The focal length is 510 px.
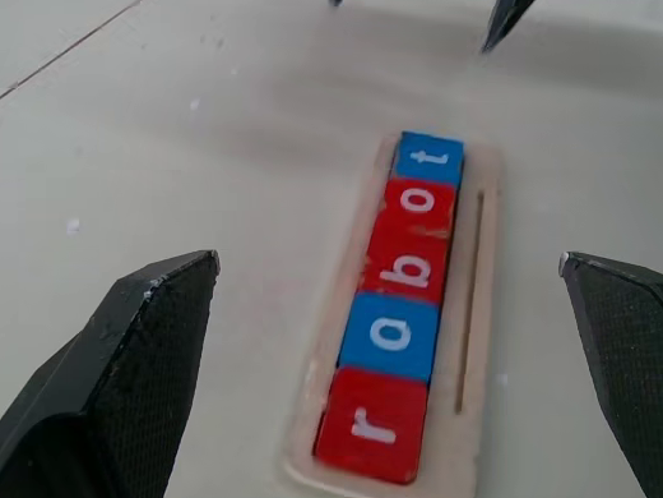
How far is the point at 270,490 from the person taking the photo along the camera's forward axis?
16.1cm

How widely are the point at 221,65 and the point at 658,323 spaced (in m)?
0.29

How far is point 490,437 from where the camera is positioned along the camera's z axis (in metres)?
0.17

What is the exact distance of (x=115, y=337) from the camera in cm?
6.6

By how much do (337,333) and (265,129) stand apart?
130 mm

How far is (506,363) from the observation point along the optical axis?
187 millimetres

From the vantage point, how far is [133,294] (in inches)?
2.88

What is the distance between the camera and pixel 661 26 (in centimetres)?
34.9

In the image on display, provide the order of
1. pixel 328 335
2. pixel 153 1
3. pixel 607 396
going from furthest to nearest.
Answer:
pixel 153 1
pixel 328 335
pixel 607 396

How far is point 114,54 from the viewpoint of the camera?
1.013ft

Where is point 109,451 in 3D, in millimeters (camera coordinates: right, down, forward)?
(-27, 24, 61)

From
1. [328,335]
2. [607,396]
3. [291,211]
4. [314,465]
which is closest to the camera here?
[607,396]

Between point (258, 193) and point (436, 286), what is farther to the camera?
point (258, 193)

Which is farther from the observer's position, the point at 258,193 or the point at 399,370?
the point at 258,193

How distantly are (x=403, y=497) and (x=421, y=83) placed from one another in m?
0.23

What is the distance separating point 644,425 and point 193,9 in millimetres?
361

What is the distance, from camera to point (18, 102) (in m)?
0.28

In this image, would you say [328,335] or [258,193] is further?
[258,193]

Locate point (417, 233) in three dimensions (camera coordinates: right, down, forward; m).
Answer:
(0.037, -0.007, 0.214)

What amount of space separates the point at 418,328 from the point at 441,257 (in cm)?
3.6

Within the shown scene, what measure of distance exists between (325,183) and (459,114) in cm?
9.4

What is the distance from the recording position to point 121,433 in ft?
0.21

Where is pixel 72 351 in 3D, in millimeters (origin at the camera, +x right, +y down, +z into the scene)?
(-33, 13, 64)
